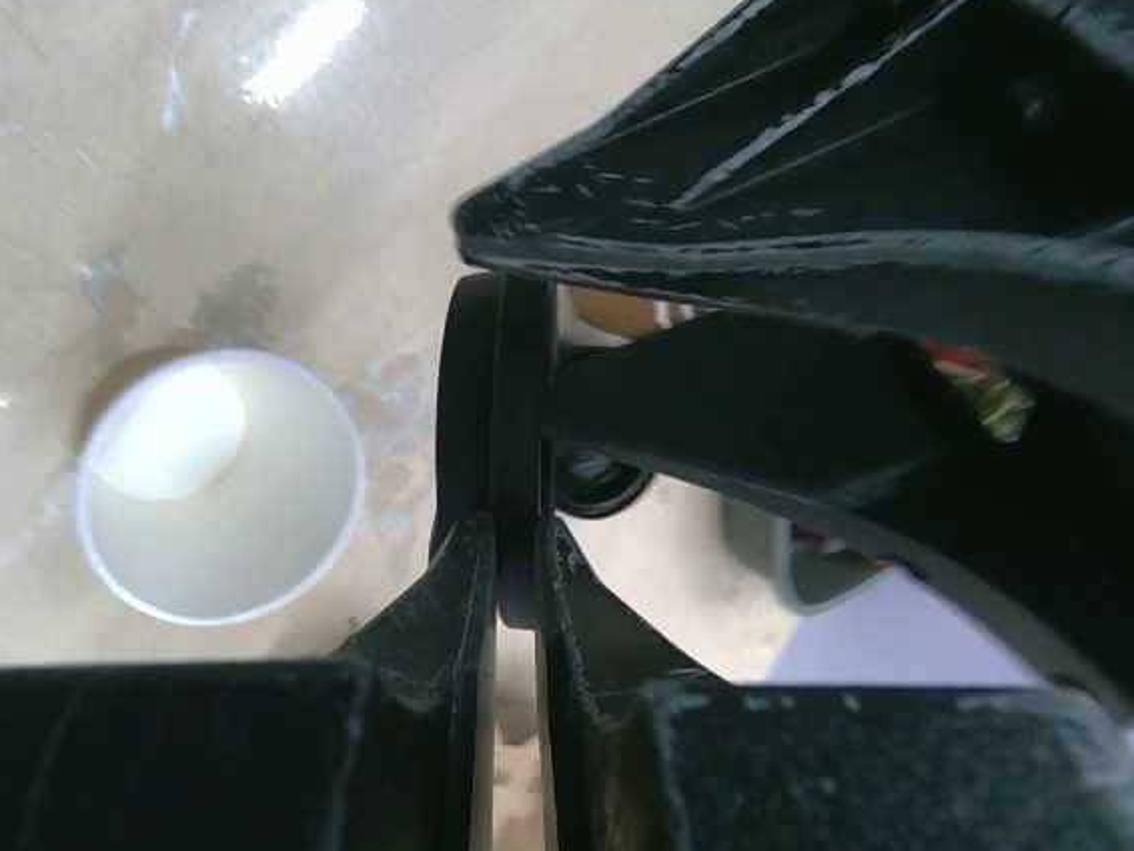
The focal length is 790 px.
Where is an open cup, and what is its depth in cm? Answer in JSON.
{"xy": [219, 487], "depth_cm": 33.3}
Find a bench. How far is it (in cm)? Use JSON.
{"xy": [31, 185], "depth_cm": 27.0}
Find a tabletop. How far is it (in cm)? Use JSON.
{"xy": [51, 125], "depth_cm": 26.9}
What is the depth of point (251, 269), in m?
0.321
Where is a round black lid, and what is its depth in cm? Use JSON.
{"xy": [499, 395], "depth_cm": 14.3}
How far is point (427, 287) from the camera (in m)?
0.372
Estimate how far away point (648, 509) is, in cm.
50.5
